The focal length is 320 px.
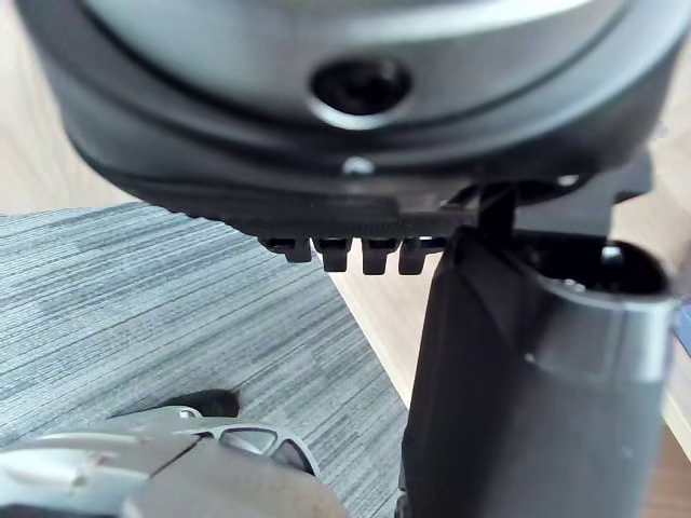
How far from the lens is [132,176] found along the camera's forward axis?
0.05 metres

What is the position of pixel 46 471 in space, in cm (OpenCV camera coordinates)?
(-12.3, 7.6, 12.5)

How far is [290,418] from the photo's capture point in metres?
0.59

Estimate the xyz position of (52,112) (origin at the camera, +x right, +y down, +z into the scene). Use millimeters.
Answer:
(-330, -178, 342)

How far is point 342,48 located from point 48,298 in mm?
666

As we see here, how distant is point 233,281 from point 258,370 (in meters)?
0.18

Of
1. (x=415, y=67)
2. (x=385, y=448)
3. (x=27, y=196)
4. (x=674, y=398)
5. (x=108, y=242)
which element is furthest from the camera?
(x=385, y=448)

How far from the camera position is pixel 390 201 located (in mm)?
63

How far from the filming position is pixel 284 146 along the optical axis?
5.0 cm

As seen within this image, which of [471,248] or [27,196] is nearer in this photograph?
[471,248]

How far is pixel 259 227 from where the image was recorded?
7.9 centimetres

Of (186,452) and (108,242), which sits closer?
(186,452)

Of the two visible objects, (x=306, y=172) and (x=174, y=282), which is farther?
(x=174, y=282)

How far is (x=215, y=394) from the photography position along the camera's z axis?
552mm

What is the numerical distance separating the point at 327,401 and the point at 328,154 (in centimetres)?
63.8

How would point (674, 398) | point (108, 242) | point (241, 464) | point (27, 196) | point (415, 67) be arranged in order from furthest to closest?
1. point (108, 242)
2. point (27, 196)
3. point (674, 398)
4. point (241, 464)
5. point (415, 67)

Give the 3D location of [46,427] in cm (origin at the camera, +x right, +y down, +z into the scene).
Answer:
(-43.9, 21.1, 44.8)

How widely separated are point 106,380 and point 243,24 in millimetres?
620

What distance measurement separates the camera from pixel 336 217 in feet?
0.25

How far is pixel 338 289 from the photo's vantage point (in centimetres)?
72.1

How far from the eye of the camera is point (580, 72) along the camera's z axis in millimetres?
41

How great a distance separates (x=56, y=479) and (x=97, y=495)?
0.89 inches

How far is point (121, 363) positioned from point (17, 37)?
432mm
